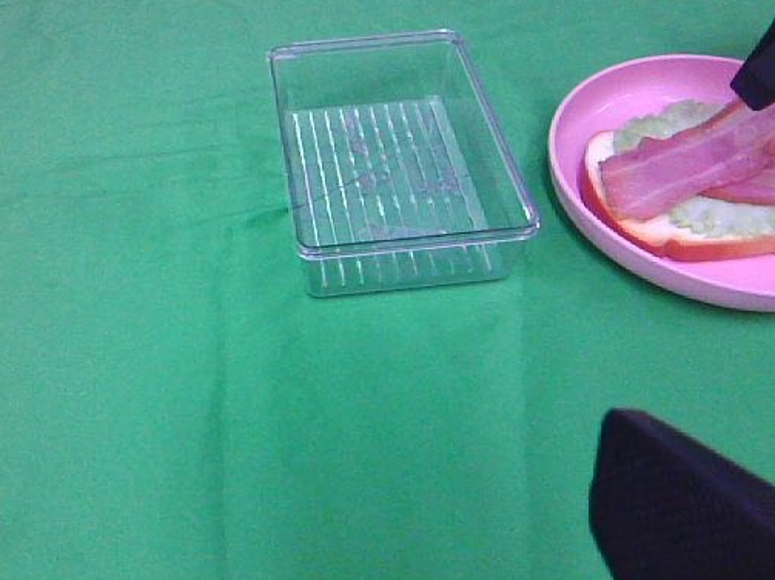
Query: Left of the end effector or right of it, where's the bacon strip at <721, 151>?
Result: Right.
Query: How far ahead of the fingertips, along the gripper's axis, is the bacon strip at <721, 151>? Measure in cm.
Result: About 34.9 cm.
